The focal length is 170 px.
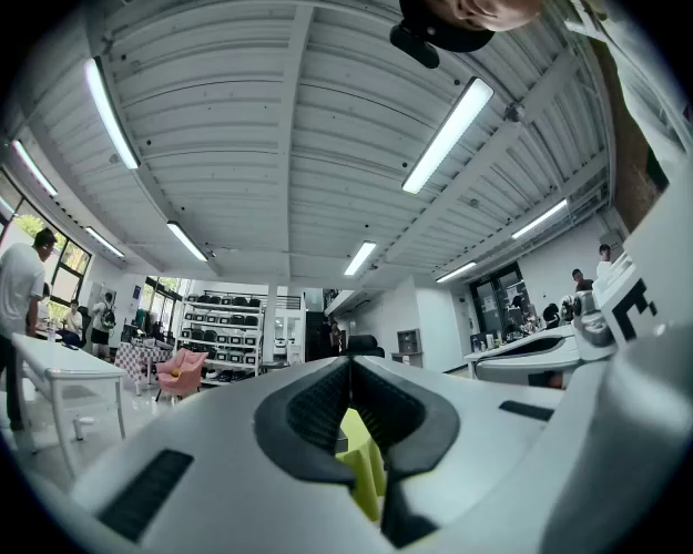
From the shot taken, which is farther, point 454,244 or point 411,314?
point 411,314

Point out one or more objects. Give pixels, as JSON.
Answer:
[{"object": "yellow-green cloth", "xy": [365, 464]}]

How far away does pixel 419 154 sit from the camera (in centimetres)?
145.5

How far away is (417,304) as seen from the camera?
13.193 ft

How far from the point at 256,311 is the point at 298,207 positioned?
7.973 ft

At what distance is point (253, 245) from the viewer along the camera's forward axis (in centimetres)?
288.7

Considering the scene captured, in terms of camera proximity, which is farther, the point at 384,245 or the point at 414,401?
the point at 384,245

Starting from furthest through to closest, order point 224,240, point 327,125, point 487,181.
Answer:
point 224,240
point 487,181
point 327,125

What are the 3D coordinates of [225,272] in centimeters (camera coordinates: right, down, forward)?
(-304.5, -12.7, 370.9)

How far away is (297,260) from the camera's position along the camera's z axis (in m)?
3.544

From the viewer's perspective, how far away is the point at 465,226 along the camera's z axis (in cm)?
256.1

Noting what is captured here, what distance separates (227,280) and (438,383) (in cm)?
471.3

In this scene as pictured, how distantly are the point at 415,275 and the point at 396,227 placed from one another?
2.112 metres

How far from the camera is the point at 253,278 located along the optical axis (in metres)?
3.889

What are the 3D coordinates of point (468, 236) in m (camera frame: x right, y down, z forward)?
(2.405, -0.803, 2.832)

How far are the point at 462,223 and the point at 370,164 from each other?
1.983 m

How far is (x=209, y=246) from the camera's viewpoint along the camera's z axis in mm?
2714

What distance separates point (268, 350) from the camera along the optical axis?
3364 millimetres
